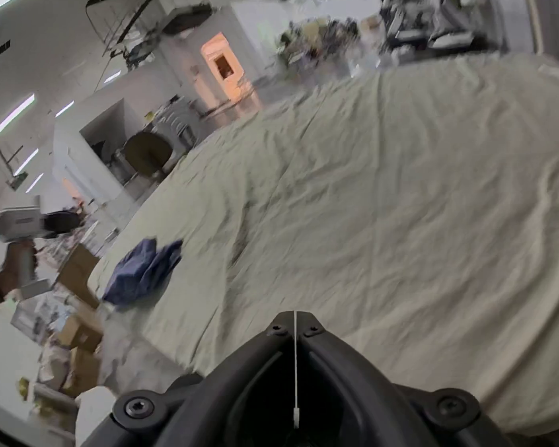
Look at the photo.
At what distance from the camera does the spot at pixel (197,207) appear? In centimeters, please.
roughly 62 cm
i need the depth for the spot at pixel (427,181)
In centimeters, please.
roughly 29 cm
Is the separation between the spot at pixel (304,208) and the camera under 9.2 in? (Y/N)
N
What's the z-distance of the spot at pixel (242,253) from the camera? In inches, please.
roughly 15 in
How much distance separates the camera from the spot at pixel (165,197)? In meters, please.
roughly 0.88 m
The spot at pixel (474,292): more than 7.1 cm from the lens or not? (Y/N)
Y
